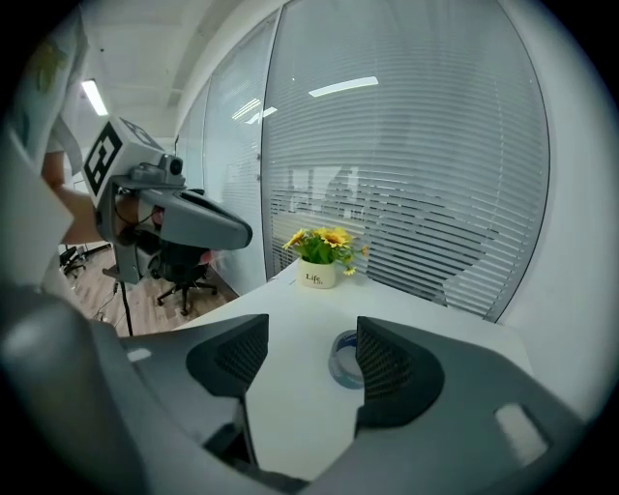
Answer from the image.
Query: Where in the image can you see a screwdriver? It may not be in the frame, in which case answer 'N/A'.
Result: N/A
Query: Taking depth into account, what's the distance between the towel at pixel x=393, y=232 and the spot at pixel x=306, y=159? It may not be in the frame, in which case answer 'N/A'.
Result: N/A
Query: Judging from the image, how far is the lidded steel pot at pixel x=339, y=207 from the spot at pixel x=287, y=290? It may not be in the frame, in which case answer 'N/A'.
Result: N/A
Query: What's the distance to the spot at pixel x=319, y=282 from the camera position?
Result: 41cm
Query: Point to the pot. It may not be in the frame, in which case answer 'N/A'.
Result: x=319, y=263
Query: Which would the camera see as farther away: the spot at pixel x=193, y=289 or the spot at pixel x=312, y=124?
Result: The spot at pixel x=193, y=289
